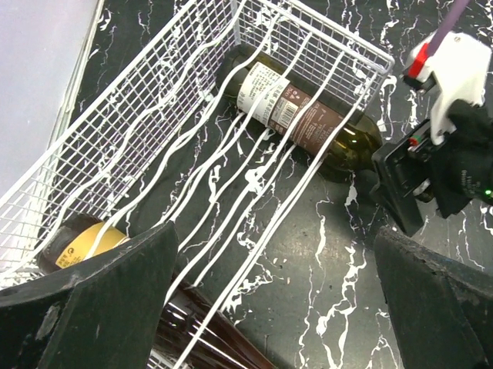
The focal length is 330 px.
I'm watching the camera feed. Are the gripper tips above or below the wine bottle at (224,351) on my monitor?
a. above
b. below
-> a.
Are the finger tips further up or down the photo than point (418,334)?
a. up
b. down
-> a.
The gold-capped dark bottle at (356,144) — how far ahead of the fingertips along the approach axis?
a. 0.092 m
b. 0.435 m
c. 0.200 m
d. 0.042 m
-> c.
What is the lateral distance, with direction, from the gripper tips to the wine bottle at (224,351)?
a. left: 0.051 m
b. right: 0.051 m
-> a.
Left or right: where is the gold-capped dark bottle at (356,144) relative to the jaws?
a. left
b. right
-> b.
